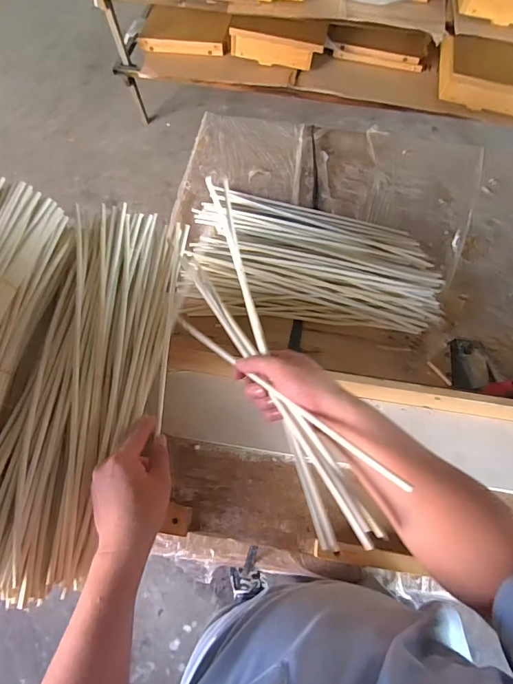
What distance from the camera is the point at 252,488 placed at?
1.787 feet

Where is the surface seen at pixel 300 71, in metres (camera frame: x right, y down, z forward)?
(0.193, -1.175, 1.744)

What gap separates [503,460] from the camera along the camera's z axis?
1.774 feet

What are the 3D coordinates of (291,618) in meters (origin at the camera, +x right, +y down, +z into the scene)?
(0.032, 0.250, 0.364)

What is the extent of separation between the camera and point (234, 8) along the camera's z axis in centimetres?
149.1

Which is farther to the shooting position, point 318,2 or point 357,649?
point 318,2

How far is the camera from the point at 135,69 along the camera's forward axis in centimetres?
186.3

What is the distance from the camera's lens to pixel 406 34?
165.6 cm

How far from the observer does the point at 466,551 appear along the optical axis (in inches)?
13.81

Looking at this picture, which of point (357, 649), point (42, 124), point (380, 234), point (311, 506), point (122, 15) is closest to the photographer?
point (357, 649)

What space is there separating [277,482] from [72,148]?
86.63 inches

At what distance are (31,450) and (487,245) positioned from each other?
931 mm

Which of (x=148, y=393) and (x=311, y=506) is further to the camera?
(x=148, y=393)

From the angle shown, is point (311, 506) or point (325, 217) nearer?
point (311, 506)

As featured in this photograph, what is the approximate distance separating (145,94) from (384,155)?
1.796 m

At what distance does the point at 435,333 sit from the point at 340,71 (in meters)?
1.573

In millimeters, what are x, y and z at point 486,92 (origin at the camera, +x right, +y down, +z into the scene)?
(926, -1004, 1617)

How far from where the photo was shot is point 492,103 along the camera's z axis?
165.4cm

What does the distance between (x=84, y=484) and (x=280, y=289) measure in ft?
1.541

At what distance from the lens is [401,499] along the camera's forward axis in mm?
388

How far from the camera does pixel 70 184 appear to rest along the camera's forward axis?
2.016 metres

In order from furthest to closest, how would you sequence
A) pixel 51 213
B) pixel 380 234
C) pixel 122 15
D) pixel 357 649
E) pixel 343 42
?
pixel 122 15
pixel 343 42
pixel 380 234
pixel 51 213
pixel 357 649

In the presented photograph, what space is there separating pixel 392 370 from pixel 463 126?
1.802 meters
